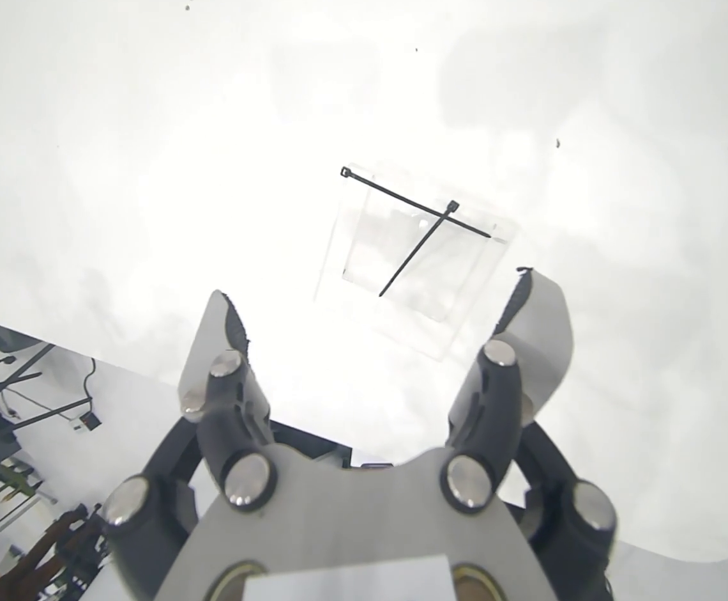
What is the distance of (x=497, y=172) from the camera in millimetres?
161

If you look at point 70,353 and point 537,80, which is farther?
point 70,353

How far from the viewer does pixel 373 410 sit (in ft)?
0.920

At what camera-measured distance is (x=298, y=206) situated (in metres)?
0.213

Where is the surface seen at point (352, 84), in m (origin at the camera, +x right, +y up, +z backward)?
(-0.005, 0.130, -0.165)

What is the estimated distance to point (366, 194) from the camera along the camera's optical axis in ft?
0.629

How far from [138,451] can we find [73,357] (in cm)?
101.9

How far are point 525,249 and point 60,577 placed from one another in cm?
589.5

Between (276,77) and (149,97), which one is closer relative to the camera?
(276,77)

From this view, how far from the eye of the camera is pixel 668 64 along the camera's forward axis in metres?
0.119

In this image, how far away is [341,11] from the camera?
0.492ft

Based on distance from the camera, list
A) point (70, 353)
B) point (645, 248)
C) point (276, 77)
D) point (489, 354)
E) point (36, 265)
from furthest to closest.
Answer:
point (70, 353) > point (36, 265) > point (276, 77) > point (645, 248) > point (489, 354)

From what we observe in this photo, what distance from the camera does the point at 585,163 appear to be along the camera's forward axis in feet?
0.480

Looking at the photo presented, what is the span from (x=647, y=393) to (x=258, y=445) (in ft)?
0.793

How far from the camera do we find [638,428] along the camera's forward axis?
0.199 m

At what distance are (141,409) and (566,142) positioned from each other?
9.264 ft

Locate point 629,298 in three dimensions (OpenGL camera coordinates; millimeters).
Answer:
(158, 2, -167)
